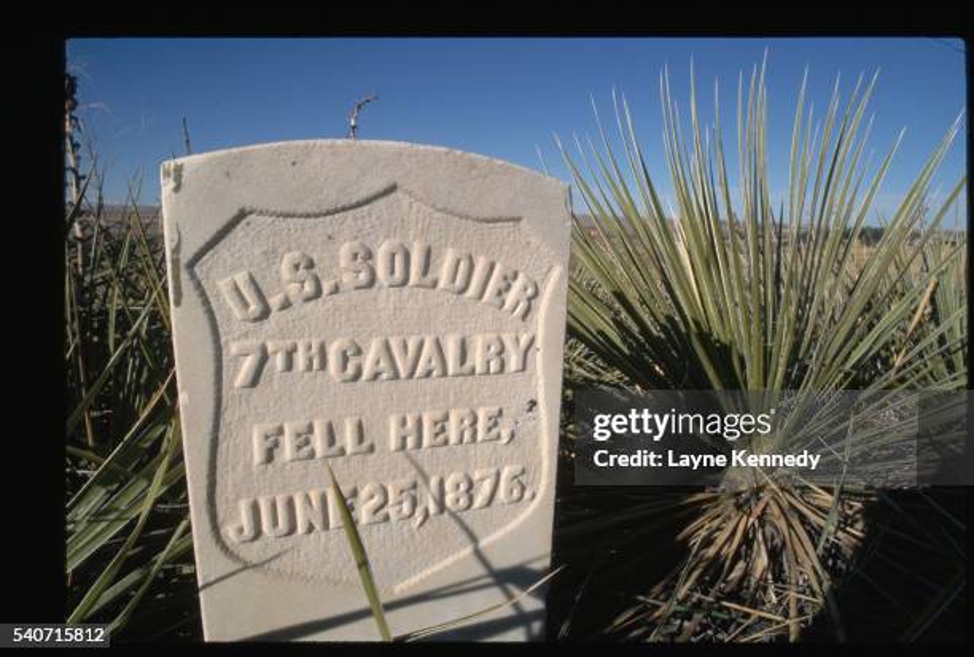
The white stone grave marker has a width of 27 cm.
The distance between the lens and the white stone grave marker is 47 cm.
